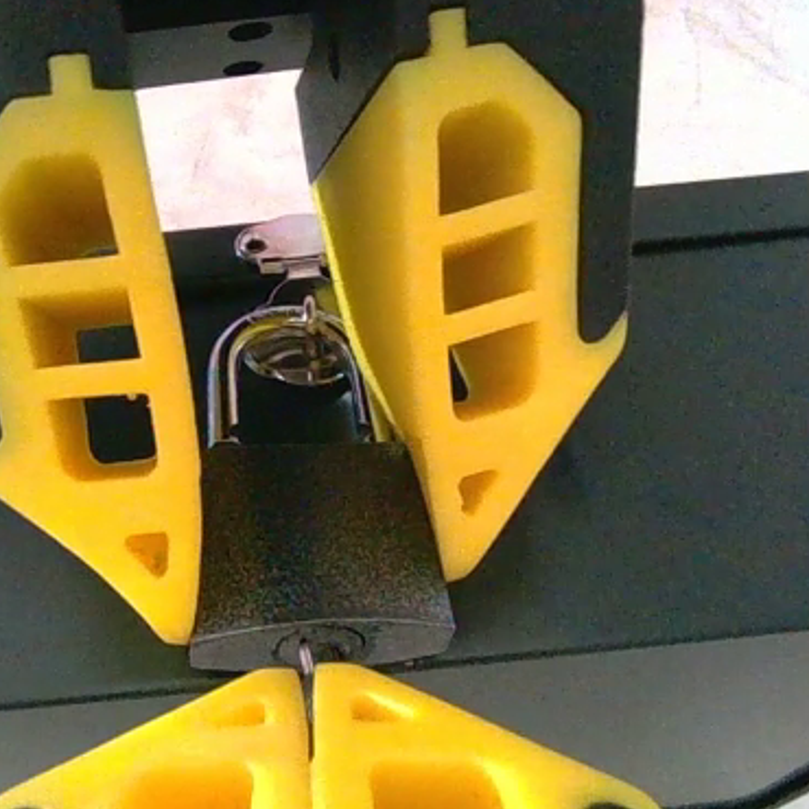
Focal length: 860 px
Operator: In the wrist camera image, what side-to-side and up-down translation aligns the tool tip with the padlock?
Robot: 0.1 centimetres right, then 1.0 centimetres up
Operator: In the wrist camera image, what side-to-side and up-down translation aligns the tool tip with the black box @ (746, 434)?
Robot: 6.5 centimetres right, then 1.0 centimetres up
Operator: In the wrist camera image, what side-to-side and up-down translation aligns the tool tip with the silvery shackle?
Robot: 1.3 centimetres left, then 1.6 centimetres up
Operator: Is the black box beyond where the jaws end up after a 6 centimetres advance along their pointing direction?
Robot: no
